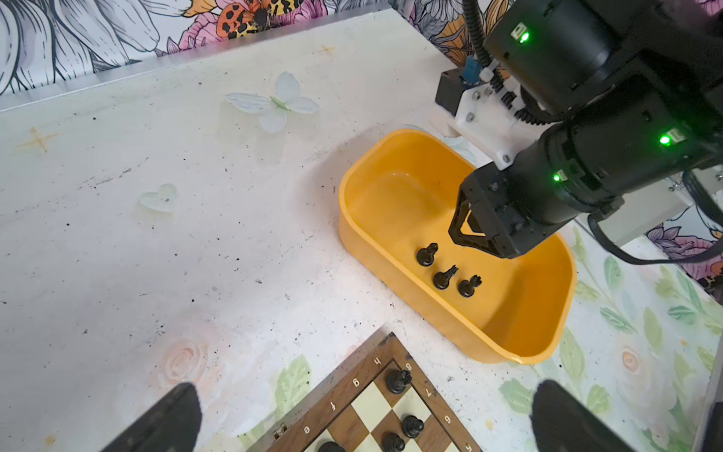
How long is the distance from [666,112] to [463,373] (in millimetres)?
268

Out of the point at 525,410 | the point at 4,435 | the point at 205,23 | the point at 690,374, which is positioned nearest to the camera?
the point at 4,435

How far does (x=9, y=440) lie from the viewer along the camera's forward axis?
0.821 ft

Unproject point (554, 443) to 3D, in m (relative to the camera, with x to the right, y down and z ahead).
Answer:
(0.048, 0.050, 0.087)

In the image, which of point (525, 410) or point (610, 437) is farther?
point (525, 410)

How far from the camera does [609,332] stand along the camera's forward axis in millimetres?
410

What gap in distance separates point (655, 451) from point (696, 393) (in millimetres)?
105

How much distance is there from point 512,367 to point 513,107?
0.249m

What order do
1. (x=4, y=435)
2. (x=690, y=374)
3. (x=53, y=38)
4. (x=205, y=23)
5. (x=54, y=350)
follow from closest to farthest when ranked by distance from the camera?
(x=4, y=435), (x=54, y=350), (x=53, y=38), (x=690, y=374), (x=205, y=23)

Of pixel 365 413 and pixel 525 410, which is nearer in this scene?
pixel 365 413

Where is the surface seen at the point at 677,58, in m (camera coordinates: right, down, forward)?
(0.138, -0.068, 0.143)

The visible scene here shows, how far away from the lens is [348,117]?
0.478 m

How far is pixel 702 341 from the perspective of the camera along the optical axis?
0.438 metres

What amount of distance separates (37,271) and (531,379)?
18.52 inches

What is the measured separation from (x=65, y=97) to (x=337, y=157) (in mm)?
311

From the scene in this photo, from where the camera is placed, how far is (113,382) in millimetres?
279

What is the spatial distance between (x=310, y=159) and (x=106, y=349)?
0.263m

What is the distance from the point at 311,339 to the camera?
32.7 centimetres

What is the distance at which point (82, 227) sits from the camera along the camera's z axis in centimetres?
32.7

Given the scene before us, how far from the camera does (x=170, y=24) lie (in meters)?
0.450

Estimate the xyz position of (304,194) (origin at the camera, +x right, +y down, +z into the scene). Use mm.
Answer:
(-66, -35, 401)

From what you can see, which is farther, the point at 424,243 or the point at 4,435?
the point at 424,243

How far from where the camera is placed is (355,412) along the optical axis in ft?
0.962
